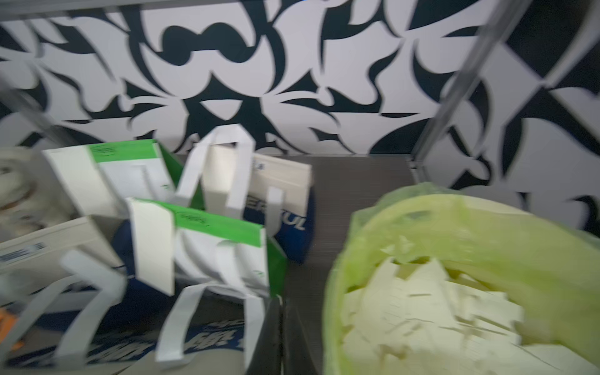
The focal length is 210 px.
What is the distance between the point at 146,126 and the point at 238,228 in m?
0.621

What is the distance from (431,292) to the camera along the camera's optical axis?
246 millimetres

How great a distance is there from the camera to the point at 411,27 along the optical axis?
41.4 cm

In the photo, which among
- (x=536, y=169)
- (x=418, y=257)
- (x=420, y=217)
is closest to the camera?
(x=420, y=217)

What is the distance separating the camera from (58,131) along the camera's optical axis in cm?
70.4

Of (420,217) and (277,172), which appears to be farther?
(277,172)

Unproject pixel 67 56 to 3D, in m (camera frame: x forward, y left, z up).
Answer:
(0.525, 0.555, 0.312)

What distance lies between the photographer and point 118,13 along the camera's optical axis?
0.447 meters

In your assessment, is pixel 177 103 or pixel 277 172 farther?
pixel 177 103

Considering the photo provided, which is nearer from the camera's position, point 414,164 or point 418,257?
point 418,257

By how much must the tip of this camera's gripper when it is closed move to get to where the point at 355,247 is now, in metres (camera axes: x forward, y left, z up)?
(0.102, -0.062, 0.000)

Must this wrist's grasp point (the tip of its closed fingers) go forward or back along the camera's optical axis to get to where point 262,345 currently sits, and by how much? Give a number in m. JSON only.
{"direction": "back", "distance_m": 0.029}

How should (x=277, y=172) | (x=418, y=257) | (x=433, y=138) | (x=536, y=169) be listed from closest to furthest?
(x=418, y=257) → (x=277, y=172) → (x=536, y=169) → (x=433, y=138)

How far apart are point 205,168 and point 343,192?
1.258ft

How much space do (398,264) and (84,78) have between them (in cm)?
83.8

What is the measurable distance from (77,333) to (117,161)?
0.253 metres

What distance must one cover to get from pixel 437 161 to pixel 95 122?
1077 mm

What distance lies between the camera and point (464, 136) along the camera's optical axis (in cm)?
52.8

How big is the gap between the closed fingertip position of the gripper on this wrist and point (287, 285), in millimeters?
396

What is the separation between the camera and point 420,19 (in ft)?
1.324

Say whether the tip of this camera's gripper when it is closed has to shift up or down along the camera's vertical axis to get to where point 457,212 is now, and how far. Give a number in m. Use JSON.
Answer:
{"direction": "up", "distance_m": 0.029}

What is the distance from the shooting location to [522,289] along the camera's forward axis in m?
0.223

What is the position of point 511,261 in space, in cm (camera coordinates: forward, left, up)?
(21.2, -22.5, -6.8)

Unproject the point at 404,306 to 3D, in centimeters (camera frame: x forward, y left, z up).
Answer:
(24.7, -13.7, -12.8)

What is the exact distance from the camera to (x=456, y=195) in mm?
208

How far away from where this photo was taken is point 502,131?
0.440 m

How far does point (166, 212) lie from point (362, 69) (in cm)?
48.6
